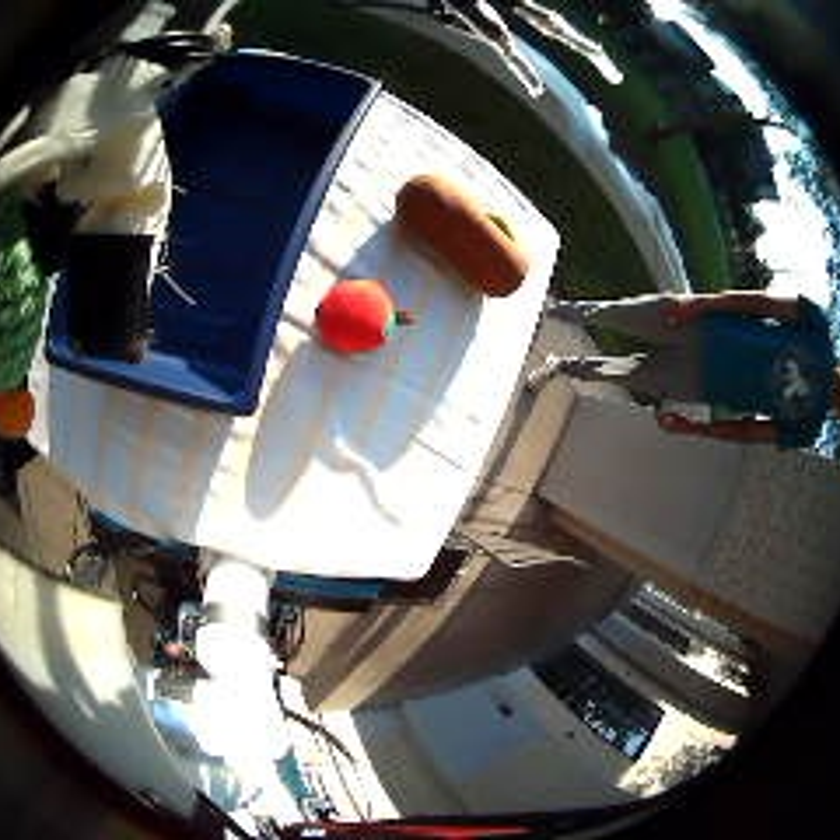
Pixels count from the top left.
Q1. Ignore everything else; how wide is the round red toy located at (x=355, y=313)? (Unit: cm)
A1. 8.4 cm or so.

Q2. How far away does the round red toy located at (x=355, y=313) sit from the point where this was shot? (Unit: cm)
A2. Depth: 24.9 cm.

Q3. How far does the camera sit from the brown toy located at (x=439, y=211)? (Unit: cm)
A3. Maybe 26.1 cm.

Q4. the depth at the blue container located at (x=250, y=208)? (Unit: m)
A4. Approximately 0.241 m.

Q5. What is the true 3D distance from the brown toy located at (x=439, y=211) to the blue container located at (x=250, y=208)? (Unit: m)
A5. ~0.219 m

